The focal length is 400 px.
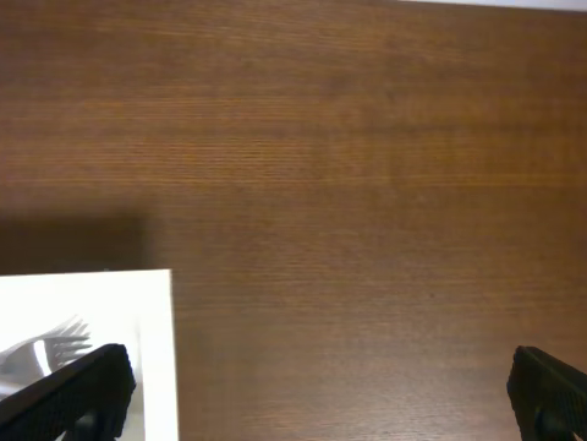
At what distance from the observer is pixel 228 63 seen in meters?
0.303

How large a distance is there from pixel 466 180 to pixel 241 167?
176 millimetres

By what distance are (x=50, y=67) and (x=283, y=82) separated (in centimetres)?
16.9

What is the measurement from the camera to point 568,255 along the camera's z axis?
1.010 ft

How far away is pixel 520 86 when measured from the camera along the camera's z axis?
31.4 cm

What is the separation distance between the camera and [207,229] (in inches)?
11.62

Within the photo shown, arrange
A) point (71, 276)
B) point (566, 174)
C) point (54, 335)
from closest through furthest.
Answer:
1. point (71, 276)
2. point (54, 335)
3. point (566, 174)

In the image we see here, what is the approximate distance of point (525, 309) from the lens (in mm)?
303

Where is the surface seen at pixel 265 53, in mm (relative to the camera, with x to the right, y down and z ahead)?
(-21, -128, 305)

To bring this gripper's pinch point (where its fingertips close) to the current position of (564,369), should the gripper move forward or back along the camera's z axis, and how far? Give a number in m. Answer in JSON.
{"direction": "back", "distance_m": 0.020}

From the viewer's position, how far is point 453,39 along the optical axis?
31.3 cm

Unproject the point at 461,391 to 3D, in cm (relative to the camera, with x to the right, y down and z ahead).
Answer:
(12.9, 13.1, 29.7)

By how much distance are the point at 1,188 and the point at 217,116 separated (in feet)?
0.521

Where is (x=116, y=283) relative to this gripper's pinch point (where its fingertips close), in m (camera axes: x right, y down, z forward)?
(-0.109, 0.003, 0.146)

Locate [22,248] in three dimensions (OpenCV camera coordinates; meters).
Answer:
(-0.190, 0.019, 0.288)

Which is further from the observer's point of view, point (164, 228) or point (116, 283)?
point (164, 228)

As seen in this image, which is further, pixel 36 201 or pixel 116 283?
pixel 36 201

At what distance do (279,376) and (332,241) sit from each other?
106 mm

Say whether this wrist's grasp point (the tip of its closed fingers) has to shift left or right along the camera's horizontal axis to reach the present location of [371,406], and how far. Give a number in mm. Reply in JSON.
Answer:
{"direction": "right", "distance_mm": 53}

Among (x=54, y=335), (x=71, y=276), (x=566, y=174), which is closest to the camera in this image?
(x=71, y=276)

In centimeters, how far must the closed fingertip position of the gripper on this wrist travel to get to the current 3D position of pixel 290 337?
20.5

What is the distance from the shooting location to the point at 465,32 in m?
0.314

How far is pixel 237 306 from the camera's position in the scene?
29.3 centimetres

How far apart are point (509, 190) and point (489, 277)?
2.82 inches

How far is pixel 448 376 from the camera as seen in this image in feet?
0.975

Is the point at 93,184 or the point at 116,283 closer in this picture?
the point at 116,283

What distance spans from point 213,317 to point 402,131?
201 mm
